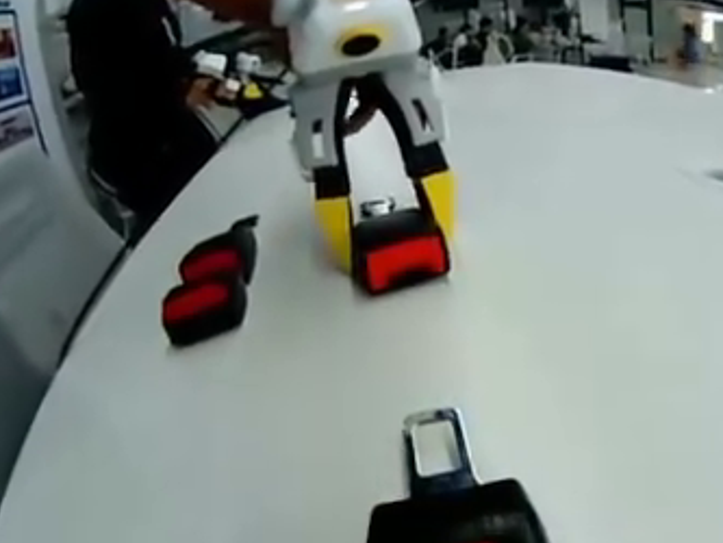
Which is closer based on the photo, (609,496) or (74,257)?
(609,496)

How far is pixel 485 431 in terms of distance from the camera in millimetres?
158

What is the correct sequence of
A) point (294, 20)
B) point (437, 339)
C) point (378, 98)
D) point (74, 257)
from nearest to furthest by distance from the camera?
point (437, 339), point (294, 20), point (378, 98), point (74, 257)

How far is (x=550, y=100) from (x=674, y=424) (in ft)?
2.468

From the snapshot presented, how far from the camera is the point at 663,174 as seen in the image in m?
0.352

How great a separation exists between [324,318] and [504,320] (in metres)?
0.099

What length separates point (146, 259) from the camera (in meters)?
0.455

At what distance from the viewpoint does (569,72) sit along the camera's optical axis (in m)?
1.151

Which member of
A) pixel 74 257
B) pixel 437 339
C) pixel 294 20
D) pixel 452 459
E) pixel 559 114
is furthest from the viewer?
pixel 559 114

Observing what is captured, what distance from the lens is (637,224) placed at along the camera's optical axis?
27.4 cm

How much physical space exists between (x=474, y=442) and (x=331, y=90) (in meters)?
0.233

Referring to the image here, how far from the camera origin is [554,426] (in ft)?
0.493

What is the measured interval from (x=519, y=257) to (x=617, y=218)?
0.092 m

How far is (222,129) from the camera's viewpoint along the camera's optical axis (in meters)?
1.264

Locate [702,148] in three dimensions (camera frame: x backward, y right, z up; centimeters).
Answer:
(-41.8, 38.1, 16.9)

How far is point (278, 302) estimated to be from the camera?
285 mm

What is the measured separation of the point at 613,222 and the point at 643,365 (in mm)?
150

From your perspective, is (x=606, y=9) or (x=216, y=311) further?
(x=606, y=9)

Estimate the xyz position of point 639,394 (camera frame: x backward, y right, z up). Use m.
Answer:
(-0.151, 0.108, -0.045)

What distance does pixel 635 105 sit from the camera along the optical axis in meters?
0.657

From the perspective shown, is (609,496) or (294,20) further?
(294,20)

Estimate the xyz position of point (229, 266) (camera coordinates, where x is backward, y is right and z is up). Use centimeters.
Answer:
(-30.2, -9.0, 0.6)

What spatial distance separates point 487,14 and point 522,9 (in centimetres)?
45.4
